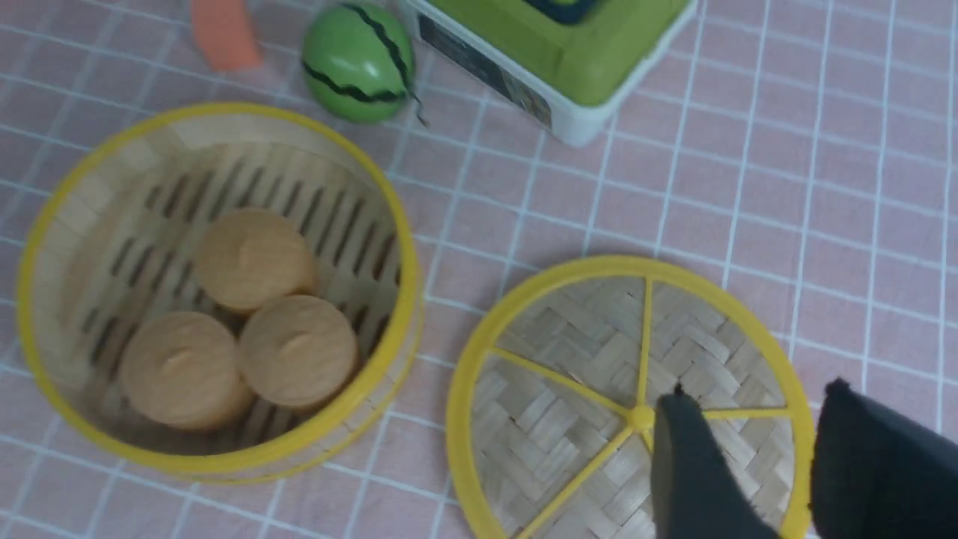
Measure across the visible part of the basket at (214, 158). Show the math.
Actual span ≈ 22.3 cm
Opposite edges: (19, 292), (419, 292)
Apparent span = 419 − 19 = 400 px
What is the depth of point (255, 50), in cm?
51.6
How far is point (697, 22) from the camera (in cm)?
53.4
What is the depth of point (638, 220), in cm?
47.7
